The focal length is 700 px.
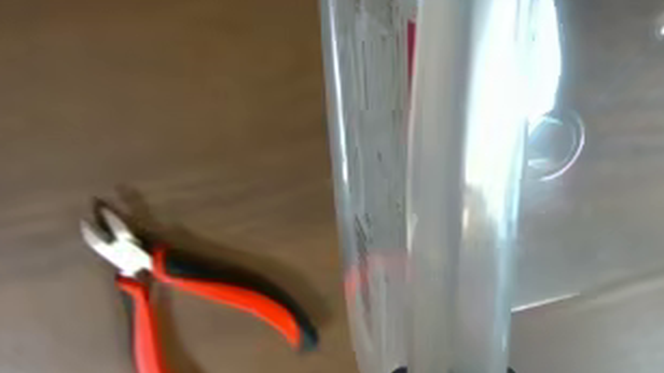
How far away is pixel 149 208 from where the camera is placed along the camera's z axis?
0.309 meters

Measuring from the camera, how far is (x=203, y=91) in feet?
0.951

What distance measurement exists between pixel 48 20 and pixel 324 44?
0.332 ft

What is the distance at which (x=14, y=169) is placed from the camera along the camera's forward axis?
301 mm

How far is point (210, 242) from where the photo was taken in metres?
0.315

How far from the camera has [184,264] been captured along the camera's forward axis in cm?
31.8

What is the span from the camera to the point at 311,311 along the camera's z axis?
33.0 cm

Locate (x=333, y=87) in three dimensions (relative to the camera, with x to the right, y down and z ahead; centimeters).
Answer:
(0.1, -4.1, 29.1)

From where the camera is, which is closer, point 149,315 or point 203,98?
point 203,98

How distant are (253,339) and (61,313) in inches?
3.18

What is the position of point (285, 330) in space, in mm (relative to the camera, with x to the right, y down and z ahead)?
(-19, 63, 320)

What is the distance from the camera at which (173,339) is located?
1.093 feet

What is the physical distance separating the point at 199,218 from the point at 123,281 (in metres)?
0.039

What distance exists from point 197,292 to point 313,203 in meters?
0.060

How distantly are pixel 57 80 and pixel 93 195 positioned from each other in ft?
0.158

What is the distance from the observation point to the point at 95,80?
288 millimetres

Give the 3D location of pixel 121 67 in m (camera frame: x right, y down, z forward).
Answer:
(-0.079, -0.046, 0.286)

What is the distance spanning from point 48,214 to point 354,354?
146 millimetres

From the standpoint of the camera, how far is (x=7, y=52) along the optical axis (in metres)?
0.283
